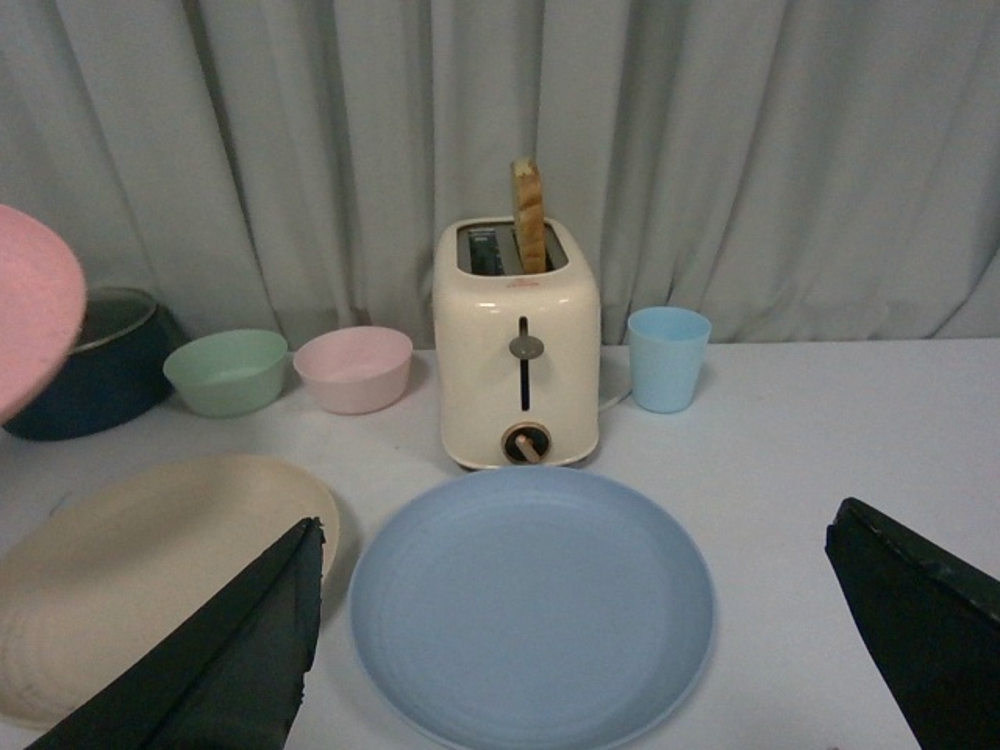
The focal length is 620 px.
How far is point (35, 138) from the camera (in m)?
0.567
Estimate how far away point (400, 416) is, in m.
0.596
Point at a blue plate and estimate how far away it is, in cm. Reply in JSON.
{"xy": [533, 600], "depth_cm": 39.7}
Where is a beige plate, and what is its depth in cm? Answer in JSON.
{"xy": [141, 571], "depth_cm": 42.6}
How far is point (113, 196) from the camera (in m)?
0.594
